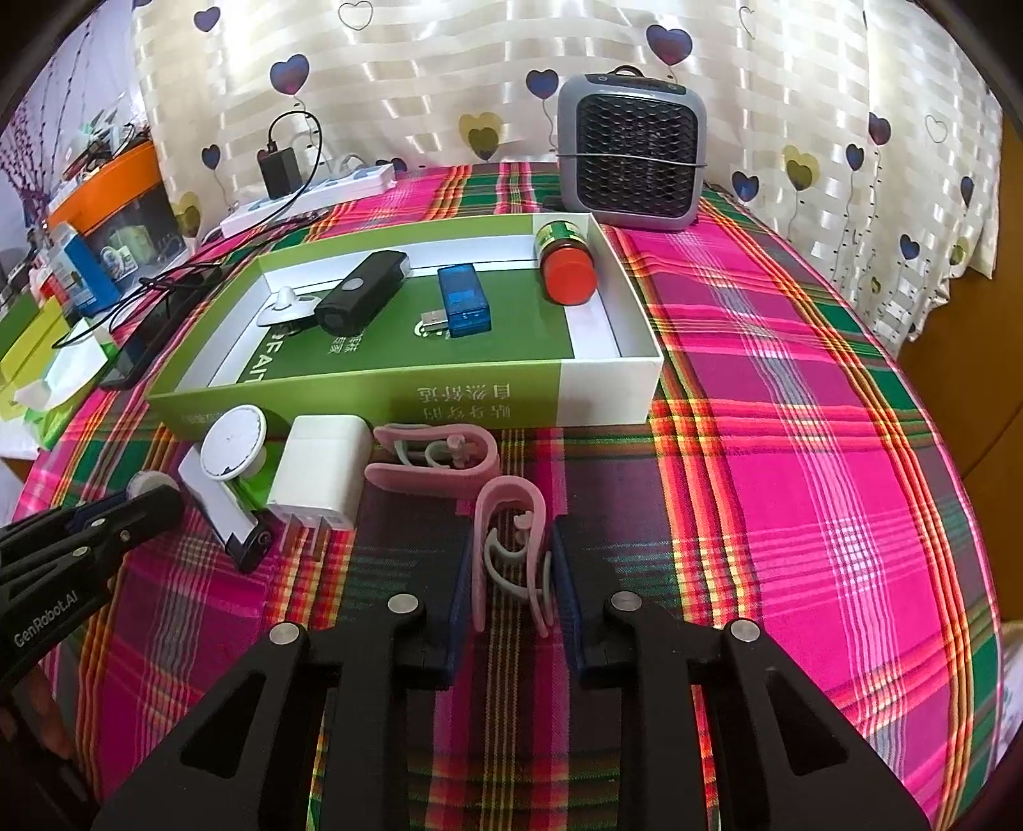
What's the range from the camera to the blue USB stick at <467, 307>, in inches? The blue USB stick at <467, 307> sits about 7.3 in away.
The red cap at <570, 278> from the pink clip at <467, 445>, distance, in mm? About 112 mm, straight-line.
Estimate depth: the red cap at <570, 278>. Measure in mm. About 193 mm from the camera.
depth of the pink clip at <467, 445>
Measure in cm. Depth: 13.6 cm.
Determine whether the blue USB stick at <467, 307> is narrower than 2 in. yes
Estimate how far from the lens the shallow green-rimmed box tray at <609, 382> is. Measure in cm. Somewhere near 13.5 cm.
